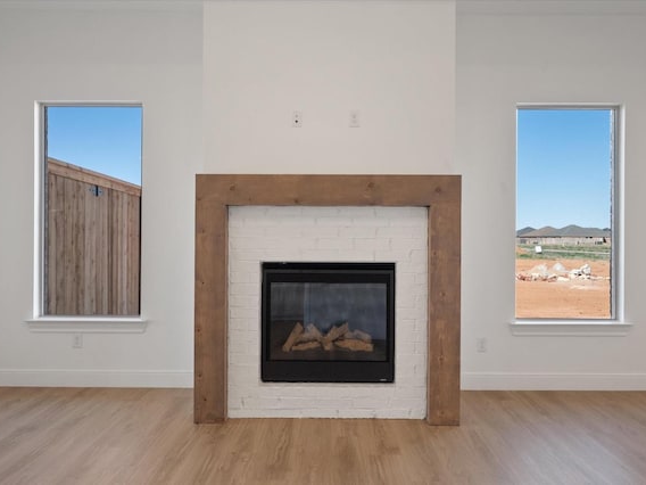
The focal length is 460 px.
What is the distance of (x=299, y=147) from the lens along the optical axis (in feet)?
9.42

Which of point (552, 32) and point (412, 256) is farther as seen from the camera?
point (552, 32)

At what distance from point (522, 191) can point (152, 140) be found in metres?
2.91

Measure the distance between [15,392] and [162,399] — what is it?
44.4 inches

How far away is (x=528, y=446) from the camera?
8.08 feet

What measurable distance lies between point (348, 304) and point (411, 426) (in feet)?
2.68

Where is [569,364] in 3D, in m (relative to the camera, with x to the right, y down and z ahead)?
(1.86, 0.93, 3.45)

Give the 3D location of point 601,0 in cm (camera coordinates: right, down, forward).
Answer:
(198, -172, 325)

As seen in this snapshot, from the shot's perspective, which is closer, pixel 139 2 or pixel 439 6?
pixel 439 6

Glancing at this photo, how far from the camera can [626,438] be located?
257 cm

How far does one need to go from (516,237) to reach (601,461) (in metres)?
1.73

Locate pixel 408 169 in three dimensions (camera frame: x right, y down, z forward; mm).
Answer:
(535, -456, 2850)

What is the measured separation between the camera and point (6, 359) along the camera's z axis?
140 inches

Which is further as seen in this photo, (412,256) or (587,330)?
(587,330)

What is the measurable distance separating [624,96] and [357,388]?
2.96 metres

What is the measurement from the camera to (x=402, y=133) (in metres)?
2.85

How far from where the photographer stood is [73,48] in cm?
353

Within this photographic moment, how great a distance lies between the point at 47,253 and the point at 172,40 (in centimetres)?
193

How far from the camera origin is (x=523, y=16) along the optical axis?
11.4 ft

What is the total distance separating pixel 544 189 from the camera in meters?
3.65

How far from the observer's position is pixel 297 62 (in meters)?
2.87
